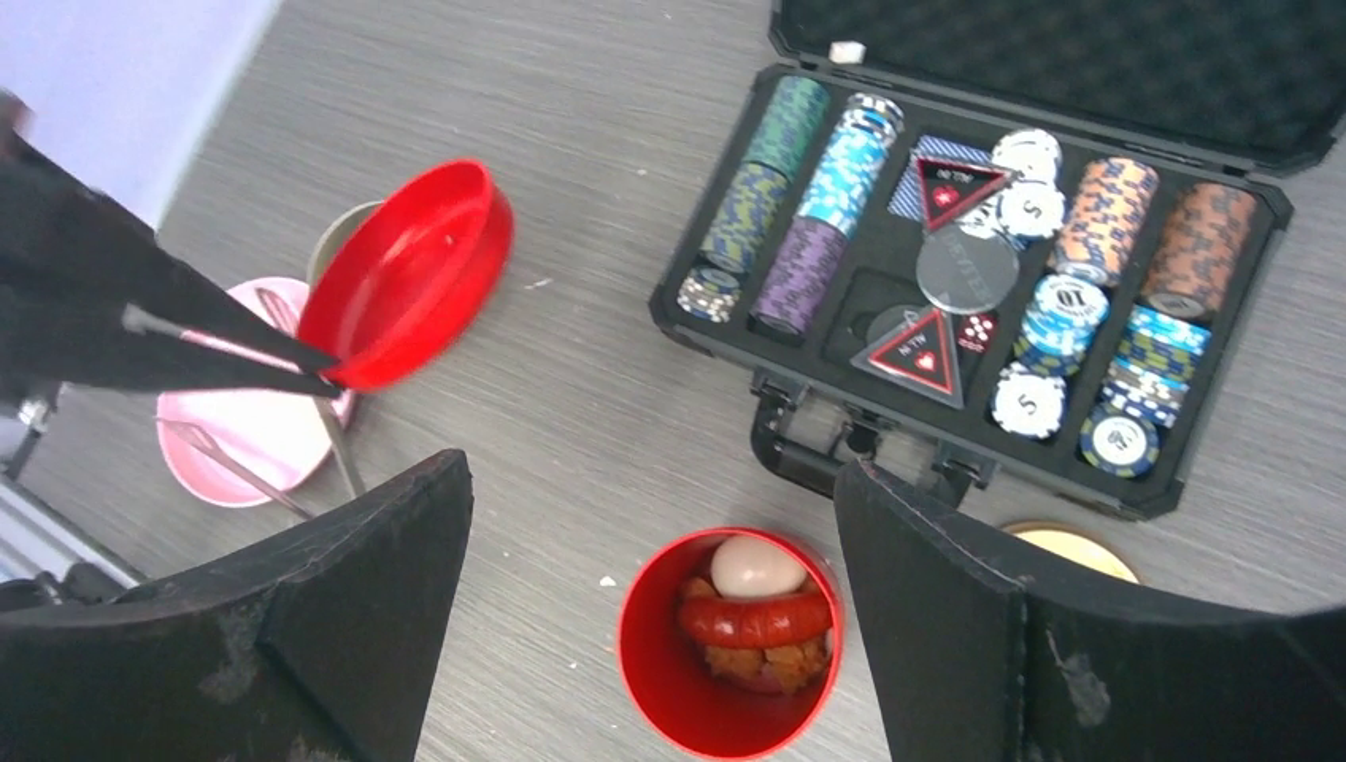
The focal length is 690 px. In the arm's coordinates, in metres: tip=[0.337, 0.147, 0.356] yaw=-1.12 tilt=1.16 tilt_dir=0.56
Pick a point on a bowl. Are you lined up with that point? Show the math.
Bowl: pixel (721, 721)
Going straight down, the gripper lands at: (757, 533)
Gap right in the image ≈ -0.027 m
Gap up in the image ≈ -0.095 m
Image right, in the arm's axes = (cos(yaw), sin(yaw)) = (cos(-1.12), sin(-1.12)) = (0.436, -0.900)
Image up, in the arm's axes = (-sin(yaw), cos(yaw)) = (0.900, 0.436)
Move = gap right × image right + gap up × image up = -0.027 × (0.436, -0.900) + (-0.095) × (0.900, 0.436) = (-0.097, -0.017) m
Target = tip + move = (0.337, 0.147) + (-0.097, -0.017) = (0.240, 0.130) m
Distance to move = √((-0.097)² + (-0.017)²) = 0.098 m
Lined up (within 0.02 m)? 0.098 ≥ 0.02, so no
